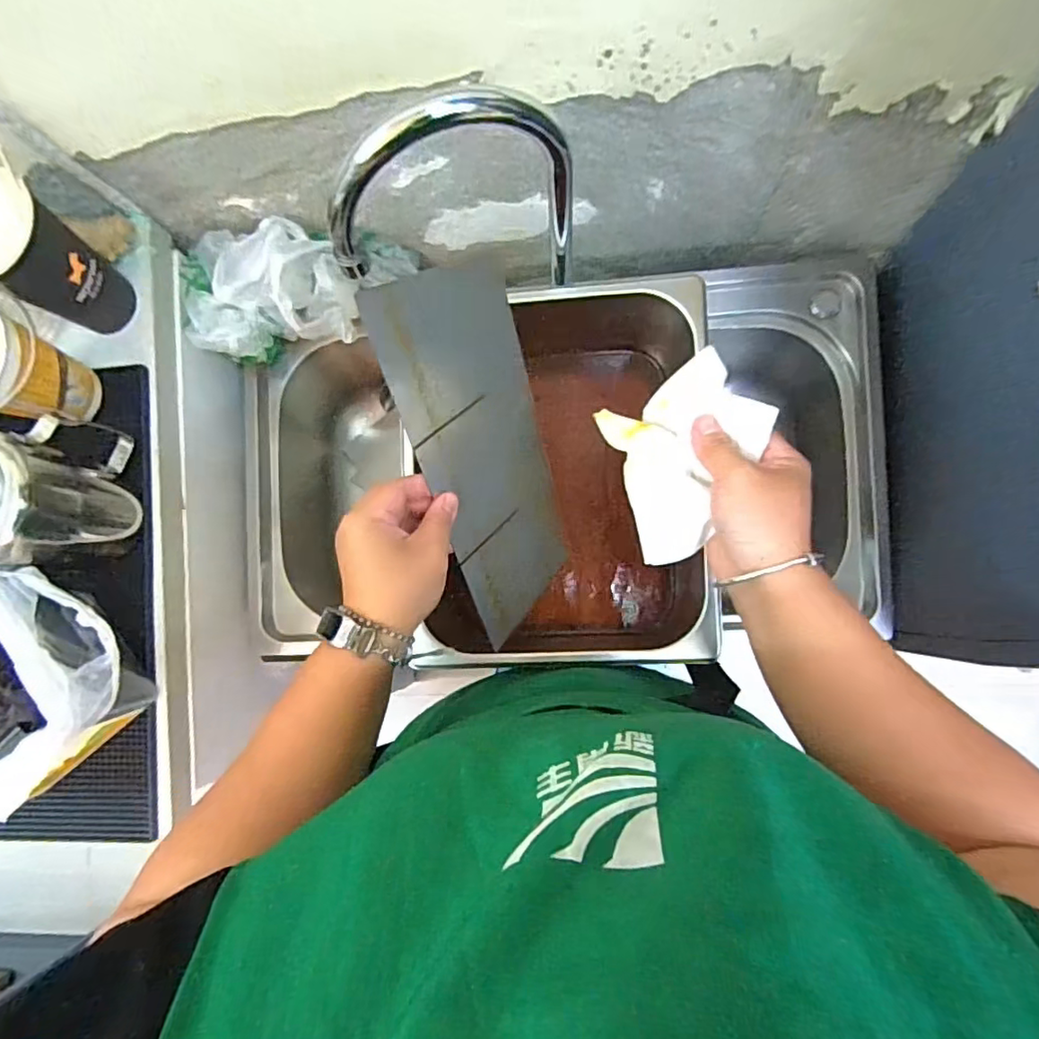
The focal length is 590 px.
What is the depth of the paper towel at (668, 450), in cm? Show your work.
Opposite edges: (627, 500), (777, 408)
True span ≈ 11.6 cm
Apparent span = √((777 - 627)² + (500 - 408)²) = 176 px
Depth = focal length · true span / apparent span = 590 · 11.6 / 176 = 38.9 cm
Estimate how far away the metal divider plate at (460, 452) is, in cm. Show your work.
Opposite edges: (408, 275), (512, 634)
True span ≈ 28.2 cm
Apparent span = √((512 - 408)² + (634 - 275)²) = 374 px
Depth = focal length · true span / apparent span = 590 · 28.2 / 374 = 44.5 cm
